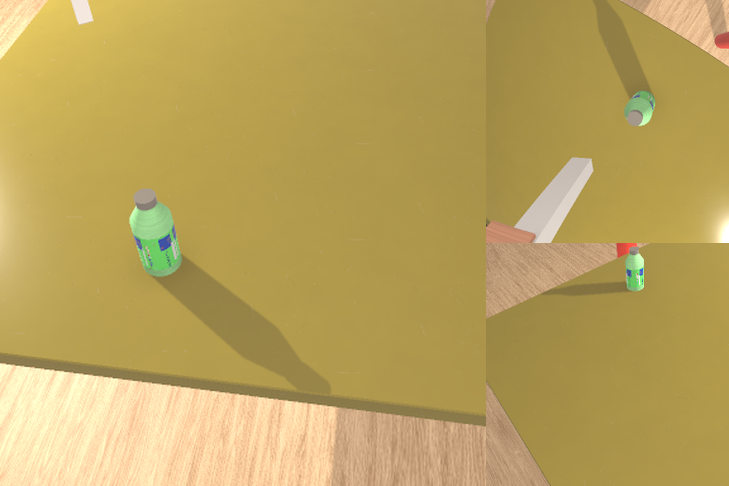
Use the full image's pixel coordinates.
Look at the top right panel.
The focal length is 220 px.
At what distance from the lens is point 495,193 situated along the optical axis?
0.863m

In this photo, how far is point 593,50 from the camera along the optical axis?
0.552 meters

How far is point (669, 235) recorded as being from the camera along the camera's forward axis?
68.5 centimetres

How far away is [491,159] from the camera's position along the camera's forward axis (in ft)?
2.616

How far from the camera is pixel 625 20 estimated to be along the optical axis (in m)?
0.505

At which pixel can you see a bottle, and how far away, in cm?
[639, 108], 44.5 cm

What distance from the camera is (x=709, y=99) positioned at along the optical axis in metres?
0.507

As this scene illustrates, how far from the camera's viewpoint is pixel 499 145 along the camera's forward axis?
2.482ft
